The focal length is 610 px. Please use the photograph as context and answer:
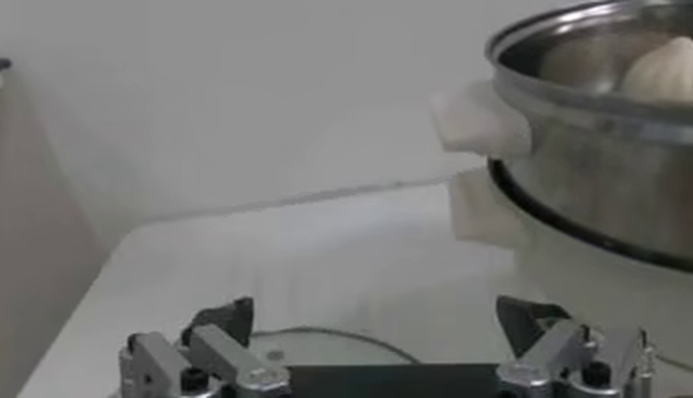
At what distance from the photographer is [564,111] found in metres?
0.266

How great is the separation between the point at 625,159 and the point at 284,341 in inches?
12.27

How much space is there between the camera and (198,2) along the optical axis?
63.1cm

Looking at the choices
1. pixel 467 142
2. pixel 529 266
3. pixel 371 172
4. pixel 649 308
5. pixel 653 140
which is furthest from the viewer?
pixel 371 172

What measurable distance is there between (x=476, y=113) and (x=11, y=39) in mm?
552

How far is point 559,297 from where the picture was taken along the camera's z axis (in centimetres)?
32.5

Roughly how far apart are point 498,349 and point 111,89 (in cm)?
49.1

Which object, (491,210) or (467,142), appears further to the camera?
(491,210)

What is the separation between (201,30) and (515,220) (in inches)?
17.47

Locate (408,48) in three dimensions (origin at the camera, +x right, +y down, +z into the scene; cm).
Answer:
(6.7, -16.5, 65.7)

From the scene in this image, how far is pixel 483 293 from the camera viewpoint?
511mm

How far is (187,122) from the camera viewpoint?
68.6 centimetres

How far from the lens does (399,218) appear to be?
650 mm

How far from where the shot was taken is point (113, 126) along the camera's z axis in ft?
2.248

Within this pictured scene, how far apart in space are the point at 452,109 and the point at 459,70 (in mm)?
349

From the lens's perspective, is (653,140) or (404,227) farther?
(404,227)

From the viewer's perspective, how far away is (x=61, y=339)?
541 mm

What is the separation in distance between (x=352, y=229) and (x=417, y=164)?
0.126 meters

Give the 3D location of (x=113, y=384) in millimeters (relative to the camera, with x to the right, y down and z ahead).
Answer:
(-182, 143, 477)

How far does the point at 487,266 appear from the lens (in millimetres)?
547

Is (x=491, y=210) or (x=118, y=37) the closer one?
(x=491, y=210)

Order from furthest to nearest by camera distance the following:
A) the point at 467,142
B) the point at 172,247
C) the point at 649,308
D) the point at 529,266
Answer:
the point at 172,247 > the point at 529,266 > the point at 467,142 > the point at 649,308

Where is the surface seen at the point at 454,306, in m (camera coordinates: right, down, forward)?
(0.088, 0.087, 0.501)
